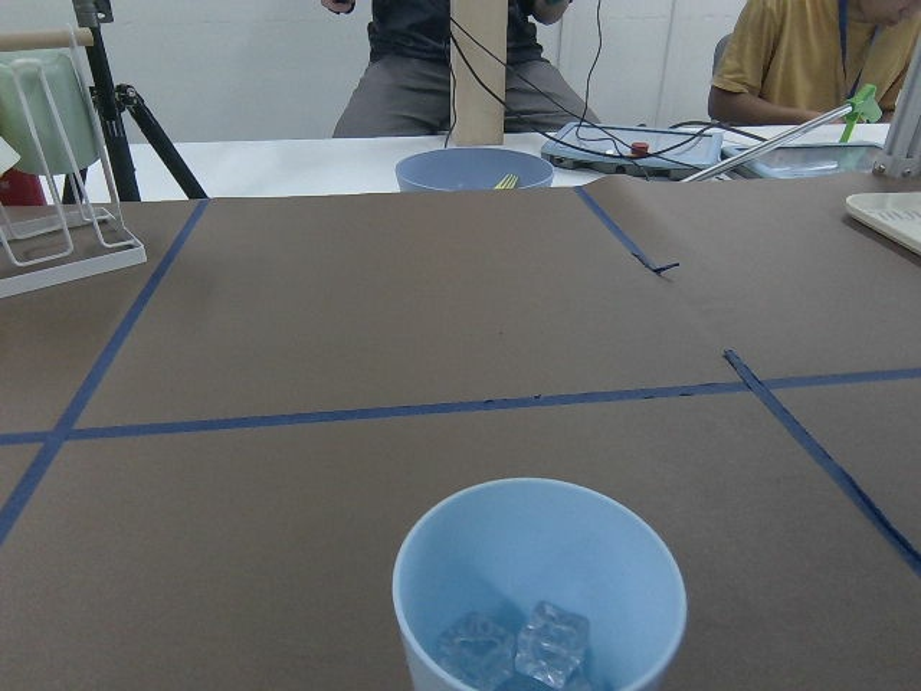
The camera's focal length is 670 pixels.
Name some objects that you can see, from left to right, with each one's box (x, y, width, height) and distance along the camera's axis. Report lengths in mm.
- white wire rack: [0, 29, 147, 269], 547 mm
- black tripod: [72, 0, 135, 202], 779 mm
- light blue cup: [393, 478, 293, 213], 216 mm
- blue plastic bowl: [396, 147, 158, 44], 900 mm
- clear ice cube: [436, 612, 79, 79], 211 mm
- clear ice cube: [515, 602, 74, 88], 212 mm
- clear plastic container: [722, 143, 160, 36], 1119 mm
- green plastic clip: [839, 83, 43, 60], 1241 mm

